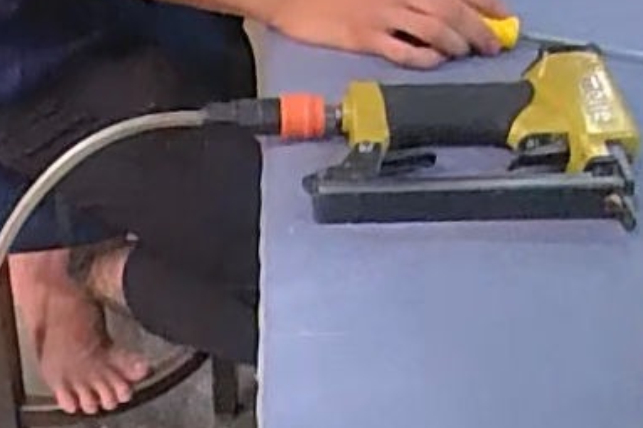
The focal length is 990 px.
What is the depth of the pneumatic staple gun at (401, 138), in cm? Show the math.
Opposite edges: (204, 116), (636, 124)
Physical size ≈ 25.9 cm
Size in the image = √((636 - 204)² + (124 - 116)²) = 432 px
Distance = focal length · physical size / size in the image = 990 · 25.9 / 432 = 59.4 cm
